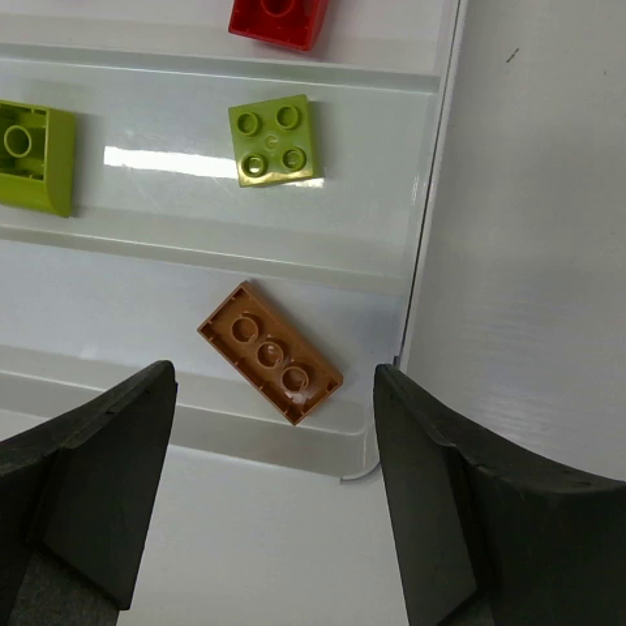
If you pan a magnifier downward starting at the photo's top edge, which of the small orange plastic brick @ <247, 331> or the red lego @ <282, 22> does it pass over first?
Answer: The red lego
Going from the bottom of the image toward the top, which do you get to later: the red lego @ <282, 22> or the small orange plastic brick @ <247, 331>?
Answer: The red lego
